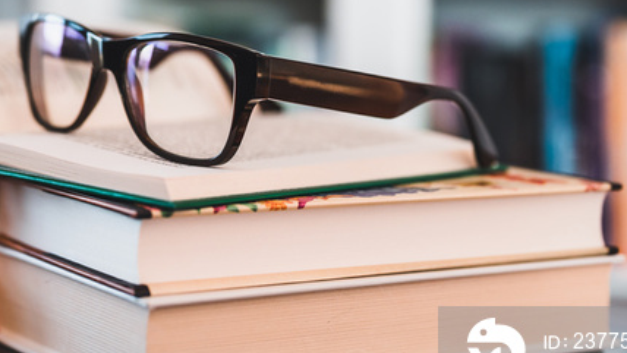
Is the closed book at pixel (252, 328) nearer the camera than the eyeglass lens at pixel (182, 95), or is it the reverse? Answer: the closed book
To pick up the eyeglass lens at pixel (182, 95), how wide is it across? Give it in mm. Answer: 56 mm
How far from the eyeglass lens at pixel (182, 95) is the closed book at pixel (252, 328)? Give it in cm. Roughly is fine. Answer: 18 cm
